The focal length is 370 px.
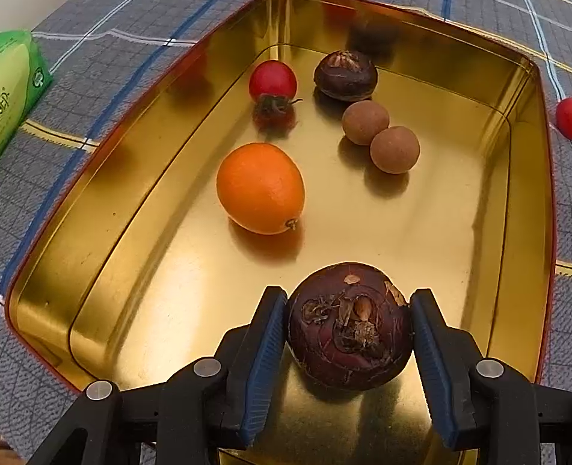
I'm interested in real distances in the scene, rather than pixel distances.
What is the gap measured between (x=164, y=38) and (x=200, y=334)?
228mm

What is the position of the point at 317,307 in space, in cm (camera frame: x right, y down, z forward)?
(0.9, 2.2, 10.8)

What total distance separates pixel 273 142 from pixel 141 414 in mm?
157

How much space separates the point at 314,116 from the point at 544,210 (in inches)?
5.35

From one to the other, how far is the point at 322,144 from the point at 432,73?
0.091 metres

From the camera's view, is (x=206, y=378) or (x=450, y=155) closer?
(x=206, y=378)

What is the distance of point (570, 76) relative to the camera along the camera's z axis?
23.4cm

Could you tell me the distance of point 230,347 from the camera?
0.295 feet

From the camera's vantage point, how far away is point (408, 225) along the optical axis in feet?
0.561

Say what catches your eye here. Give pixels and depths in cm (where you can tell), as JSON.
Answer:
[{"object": "red cherry tomato", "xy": [273, 82], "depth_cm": 18.7}, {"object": "dark maroon water chestnut", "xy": [350, 326]}, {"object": "gold tin", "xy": [519, 178], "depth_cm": 15.8}]

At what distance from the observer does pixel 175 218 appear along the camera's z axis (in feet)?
0.580

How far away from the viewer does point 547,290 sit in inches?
3.95

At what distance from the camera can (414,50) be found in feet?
0.651

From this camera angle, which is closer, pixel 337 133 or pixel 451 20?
pixel 337 133

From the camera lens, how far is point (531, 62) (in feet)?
0.527

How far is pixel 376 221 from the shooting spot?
173 mm

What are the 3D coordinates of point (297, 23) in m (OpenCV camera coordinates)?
(0.003, -0.137, 0.216)
